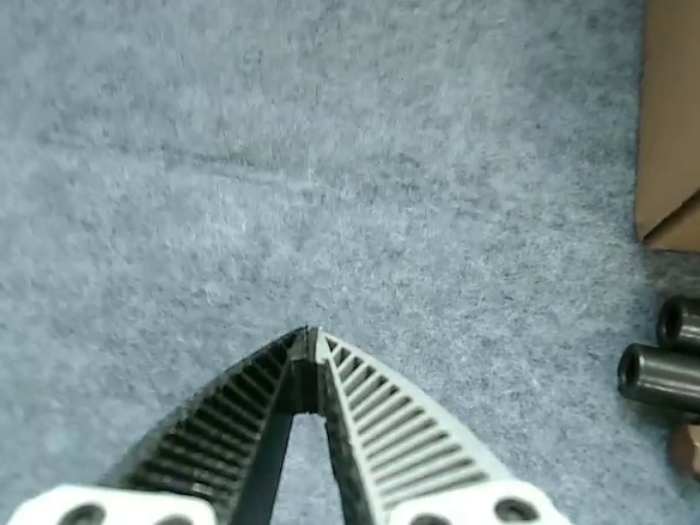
What's the depth to the point at <115, 341>?
18.8 cm
Checking: how far is the point at <135, 0> from my camera right now?
21.5 cm
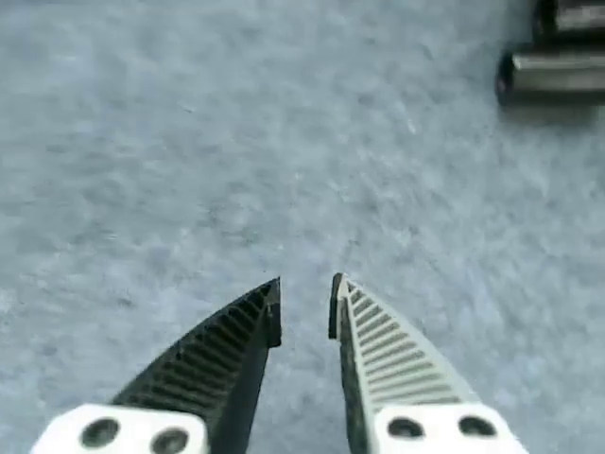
What's the depth to the point at <240, 291>?
14.5 cm
Checking: how far is the point at <376, 67> from my camera right now?
12.9 cm
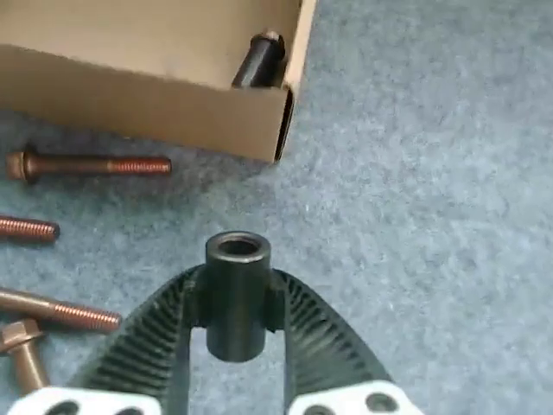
What's the depth to the point at <178, 397>?
8.2 cm
Checking: how far is the point at <446, 85> from my camera right now?
23.3 cm
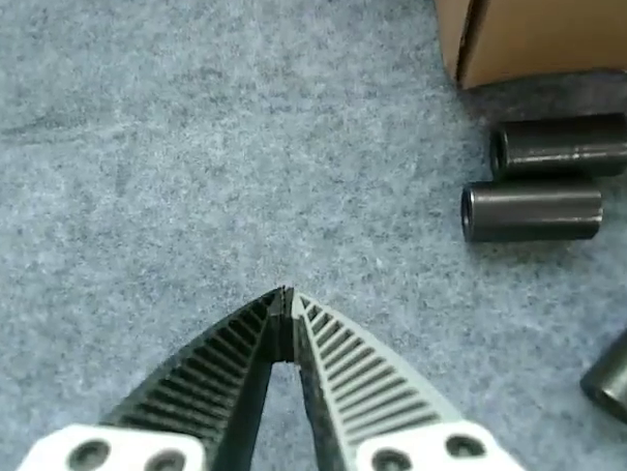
What's the depth to the point at <333, 282>?
14.2 cm
Checking: how far is the point at <494, 304> from my camera right now?
13.7 cm
